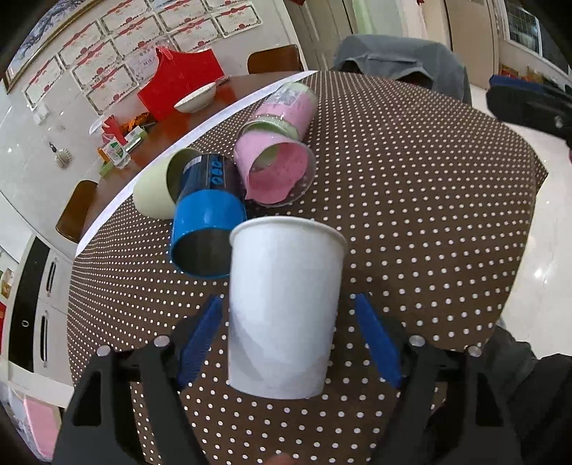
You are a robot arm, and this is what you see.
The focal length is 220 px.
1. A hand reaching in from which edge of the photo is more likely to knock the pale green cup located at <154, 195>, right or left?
left
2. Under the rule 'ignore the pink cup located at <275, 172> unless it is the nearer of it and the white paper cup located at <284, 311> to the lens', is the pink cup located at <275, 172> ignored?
yes
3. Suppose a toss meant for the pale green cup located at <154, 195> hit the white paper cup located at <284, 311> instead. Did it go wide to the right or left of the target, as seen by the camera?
right
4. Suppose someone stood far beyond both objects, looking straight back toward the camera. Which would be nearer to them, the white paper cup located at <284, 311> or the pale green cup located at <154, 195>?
the pale green cup
